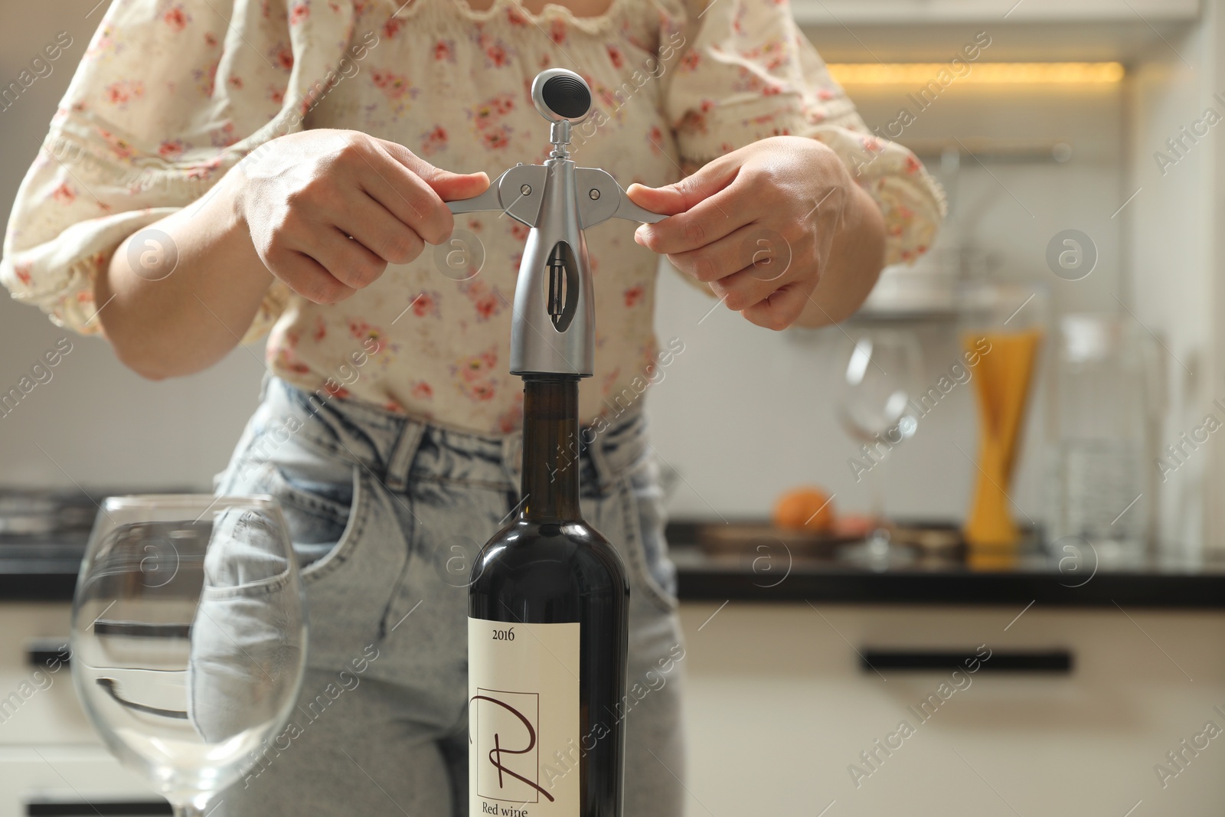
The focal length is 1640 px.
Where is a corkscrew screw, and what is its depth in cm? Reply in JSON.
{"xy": [555, 235], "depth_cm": 82.8}
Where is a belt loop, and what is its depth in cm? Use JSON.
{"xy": [403, 455], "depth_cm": 111.8}
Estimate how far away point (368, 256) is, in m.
0.887
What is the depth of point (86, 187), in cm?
108.9
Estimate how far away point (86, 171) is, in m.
1.089
